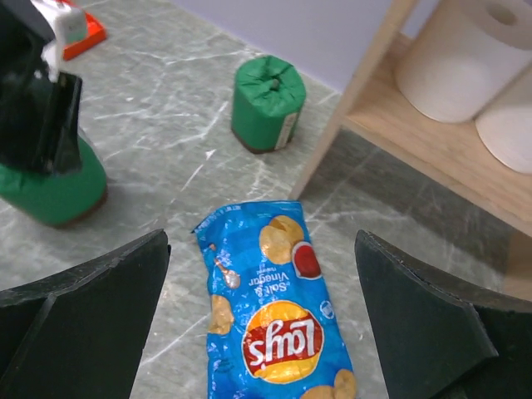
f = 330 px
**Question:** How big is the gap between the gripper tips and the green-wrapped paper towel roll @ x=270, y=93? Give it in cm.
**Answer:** about 37.2 cm

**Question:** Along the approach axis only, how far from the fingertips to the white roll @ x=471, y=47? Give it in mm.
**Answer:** about 225 mm

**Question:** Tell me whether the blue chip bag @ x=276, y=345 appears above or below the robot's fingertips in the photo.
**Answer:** below

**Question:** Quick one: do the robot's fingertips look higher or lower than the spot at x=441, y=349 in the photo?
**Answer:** higher

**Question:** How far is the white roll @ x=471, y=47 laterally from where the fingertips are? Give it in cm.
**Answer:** right: 19.2 cm

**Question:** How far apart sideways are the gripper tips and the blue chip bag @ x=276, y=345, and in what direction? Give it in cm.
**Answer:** right: 1.0 cm

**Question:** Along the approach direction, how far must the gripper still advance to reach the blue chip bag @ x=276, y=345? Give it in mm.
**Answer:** about 35 mm

